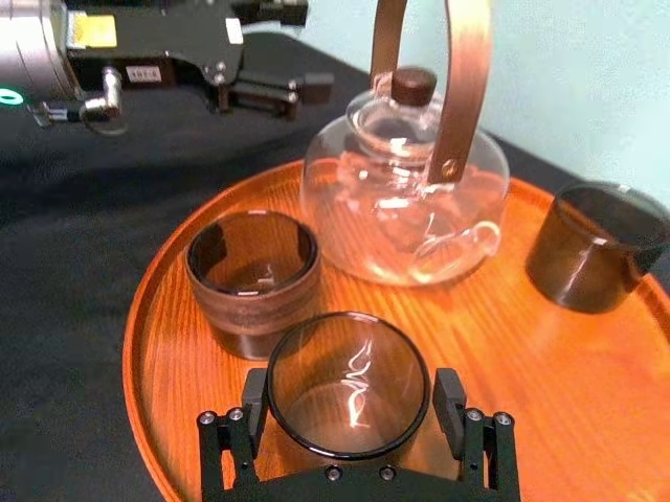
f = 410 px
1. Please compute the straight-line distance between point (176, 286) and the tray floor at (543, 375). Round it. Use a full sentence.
The 3D distance between point (176, 286) and the tray floor at (543, 375) comes to 0.23m.
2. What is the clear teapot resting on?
A round orange tray.
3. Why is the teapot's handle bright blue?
It isn't; the handle is brown.
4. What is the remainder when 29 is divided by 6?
The remainder is 5, because 6 times 4 is 24 and 29 minus 24 is 5.
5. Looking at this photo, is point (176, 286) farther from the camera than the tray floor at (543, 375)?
Yes
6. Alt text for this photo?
A robot gripper holds a dark glass cup over an orange tray with a clear teapot and other cups, while another robot arm reaches in.
